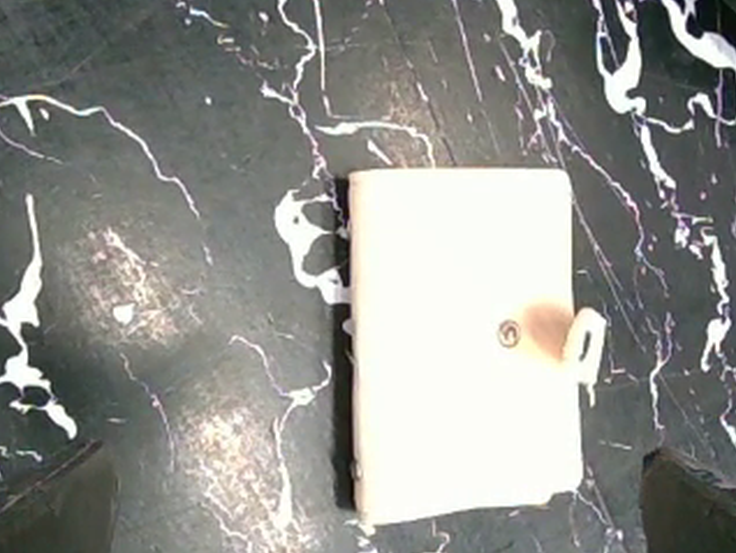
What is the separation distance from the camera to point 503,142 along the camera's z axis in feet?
0.982

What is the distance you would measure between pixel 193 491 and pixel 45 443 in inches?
1.71

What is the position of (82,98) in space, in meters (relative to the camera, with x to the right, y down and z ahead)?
(-0.075, -0.047, 0.243)

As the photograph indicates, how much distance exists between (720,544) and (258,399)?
0.172 m

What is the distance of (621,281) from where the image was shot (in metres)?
0.321

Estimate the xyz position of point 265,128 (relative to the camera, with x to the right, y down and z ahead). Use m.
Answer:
(-0.030, -0.042, 0.265)

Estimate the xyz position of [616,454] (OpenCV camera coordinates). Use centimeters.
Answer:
(9.0, 6.5, 32.1)

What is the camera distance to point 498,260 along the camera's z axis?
28.0 cm

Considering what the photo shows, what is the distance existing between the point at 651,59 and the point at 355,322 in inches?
5.95

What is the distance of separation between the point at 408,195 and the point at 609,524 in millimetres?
146

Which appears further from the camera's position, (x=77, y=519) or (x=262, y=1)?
(x=262, y=1)

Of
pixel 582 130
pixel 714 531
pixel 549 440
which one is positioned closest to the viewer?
pixel 714 531

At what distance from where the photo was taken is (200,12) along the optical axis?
0.843 feet

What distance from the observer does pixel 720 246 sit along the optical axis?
13.44 inches

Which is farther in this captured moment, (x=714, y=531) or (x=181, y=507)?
(x=181, y=507)

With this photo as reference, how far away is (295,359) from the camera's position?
10.57 inches

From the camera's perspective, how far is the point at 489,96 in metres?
0.297

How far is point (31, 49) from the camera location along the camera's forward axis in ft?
0.782

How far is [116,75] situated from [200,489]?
11.7cm

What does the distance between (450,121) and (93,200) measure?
0.372 ft

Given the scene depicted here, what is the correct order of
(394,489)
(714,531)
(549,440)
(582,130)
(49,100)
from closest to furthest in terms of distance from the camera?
(714,531) < (49,100) < (394,489) < (549,440) < (582,130)

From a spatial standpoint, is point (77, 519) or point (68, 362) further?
point (68, 362)

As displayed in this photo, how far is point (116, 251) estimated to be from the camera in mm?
247
